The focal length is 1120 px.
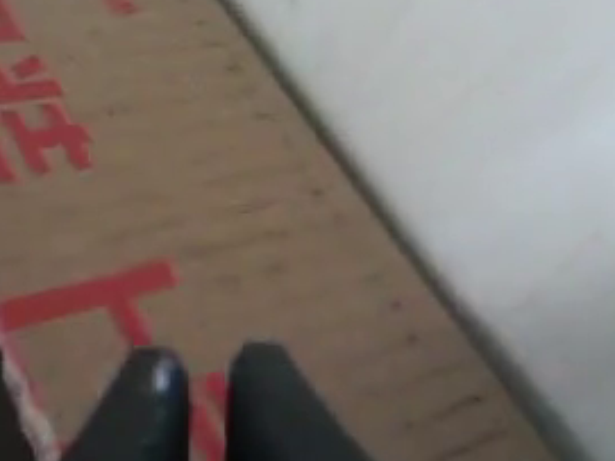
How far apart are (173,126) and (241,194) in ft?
0.060

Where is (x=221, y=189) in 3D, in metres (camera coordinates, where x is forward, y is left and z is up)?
(0.201, 0.015, 0.007)

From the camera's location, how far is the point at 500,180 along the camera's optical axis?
19.7 centimetres

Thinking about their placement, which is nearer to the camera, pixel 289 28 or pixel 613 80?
pixel 613 80

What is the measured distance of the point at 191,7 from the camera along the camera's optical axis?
228 mm

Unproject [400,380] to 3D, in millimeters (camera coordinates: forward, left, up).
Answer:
(192, -15, -25)

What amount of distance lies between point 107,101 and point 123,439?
0.387 feet

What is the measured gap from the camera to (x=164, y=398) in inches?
4.00

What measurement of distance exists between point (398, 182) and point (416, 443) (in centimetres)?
5.1

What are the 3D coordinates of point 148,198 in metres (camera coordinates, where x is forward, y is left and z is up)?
(0.192, 0.027, 0.005)

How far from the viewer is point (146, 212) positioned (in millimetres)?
190

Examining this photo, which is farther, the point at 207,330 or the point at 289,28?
the point at 289,28

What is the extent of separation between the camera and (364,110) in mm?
216

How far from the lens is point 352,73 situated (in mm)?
217

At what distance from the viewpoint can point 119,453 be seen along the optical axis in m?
0.091

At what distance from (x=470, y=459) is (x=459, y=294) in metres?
0.032

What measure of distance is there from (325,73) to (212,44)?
24 millimetres

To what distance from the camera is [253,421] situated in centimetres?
9.8

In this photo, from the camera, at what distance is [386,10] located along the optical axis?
0.208 metres
